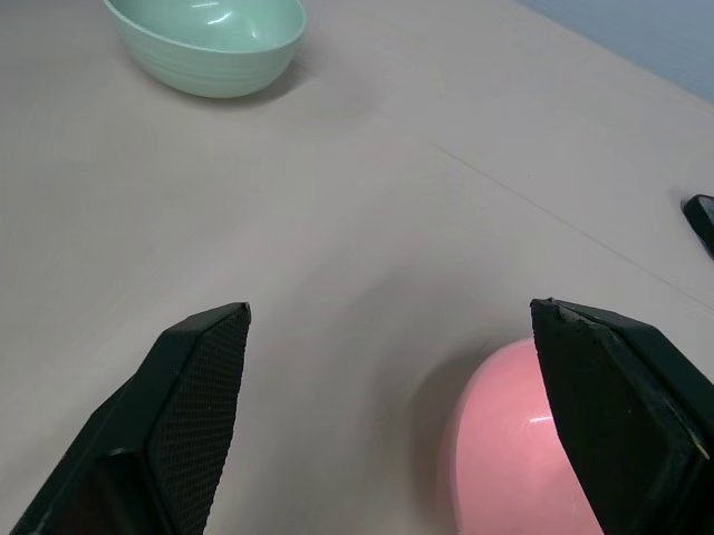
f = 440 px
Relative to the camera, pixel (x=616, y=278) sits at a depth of thirty-four centimetres.
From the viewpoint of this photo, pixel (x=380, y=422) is twenty-two centimetres away.
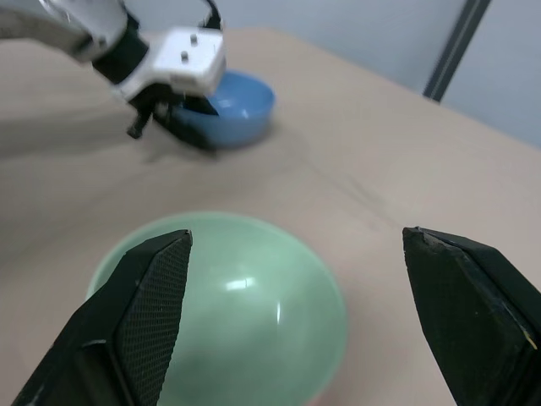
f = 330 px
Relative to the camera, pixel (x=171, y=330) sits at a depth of eight centimetres.
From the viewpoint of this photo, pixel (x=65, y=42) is twenty-five centimetres away.
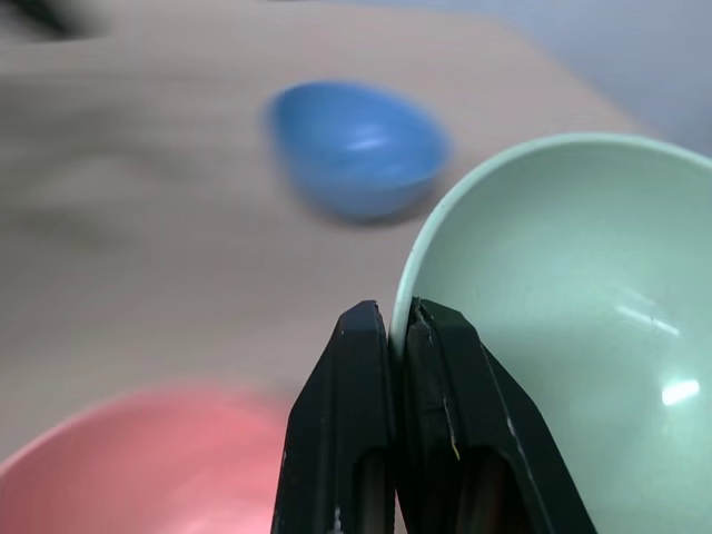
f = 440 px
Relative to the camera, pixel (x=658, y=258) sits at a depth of thirteen centimetres.
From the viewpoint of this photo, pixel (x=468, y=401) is six centimetres away.
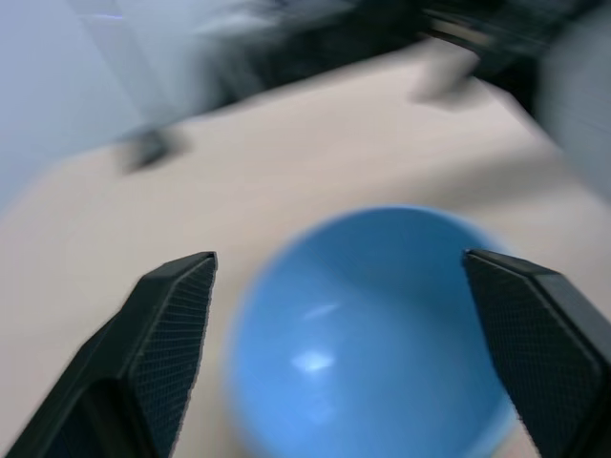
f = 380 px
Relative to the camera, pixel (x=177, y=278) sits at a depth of eight centimetres.
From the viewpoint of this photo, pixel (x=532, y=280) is seven centimetres away.
